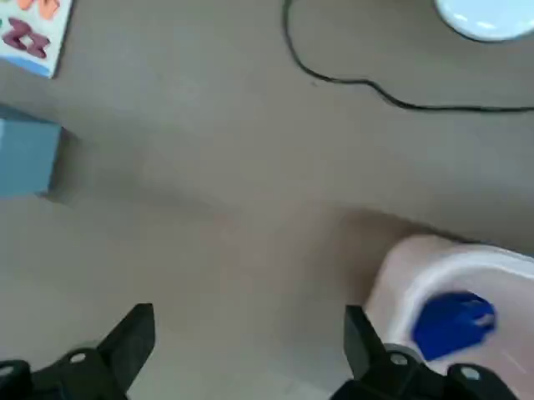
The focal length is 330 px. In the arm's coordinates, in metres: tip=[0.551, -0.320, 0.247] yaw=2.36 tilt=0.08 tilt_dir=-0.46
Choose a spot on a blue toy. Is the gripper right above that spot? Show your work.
Blue toy: at (455, 321)
Spot straight below the gripper: (280, 215)
Error right in the picture ~ 0.210 m
Error up in the picture ~ -0.122 m
Picture right, in the arm's axes = (cos(yaw), sin(yaw)) = (cos(2.36), sin(2.36)) = (-0.710, 0.704)
Picture up, in the arm's axes = (-sin(yaw), cos(yaw)) = (-0.704, -0.710)
Move = error right * picture right + error up * picture up = 0.210 * (-0.710, 0.704) + (-0.122) * (-0.704, -0.710) = (-0.063, 0.234) m
Goal = tip + move = (0.551, -0.320) + (-0.063, 0.234) = (0.488, -0.086) m
Length of the move = sqrt((-0.063)**2 + 0.234**2) = 0.242 m
Lined up (within 0.02 m)? 0.242 >= 0.02, so no
